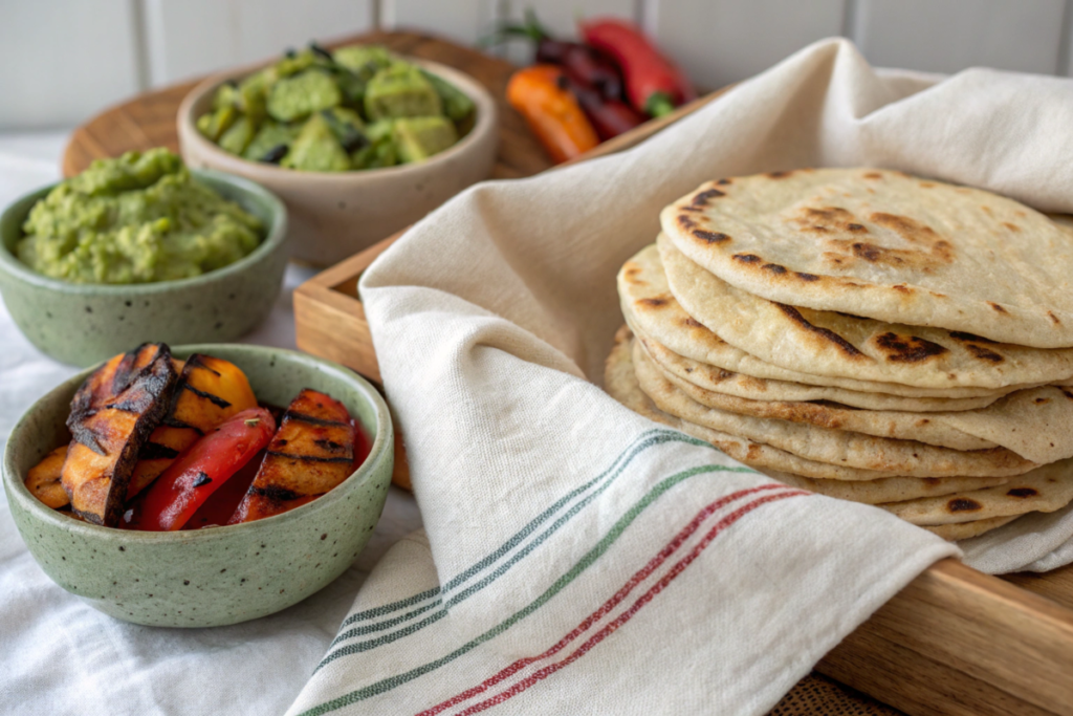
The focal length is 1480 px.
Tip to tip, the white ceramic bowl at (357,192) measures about 14 centimetres.
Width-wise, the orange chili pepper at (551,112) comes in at 3 centimetres.
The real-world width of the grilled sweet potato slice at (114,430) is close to 3 centimetres.
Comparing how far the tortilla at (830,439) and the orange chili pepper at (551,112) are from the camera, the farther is the orange chili pepper.
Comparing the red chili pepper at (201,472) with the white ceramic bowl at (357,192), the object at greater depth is the white ceramic bowl.
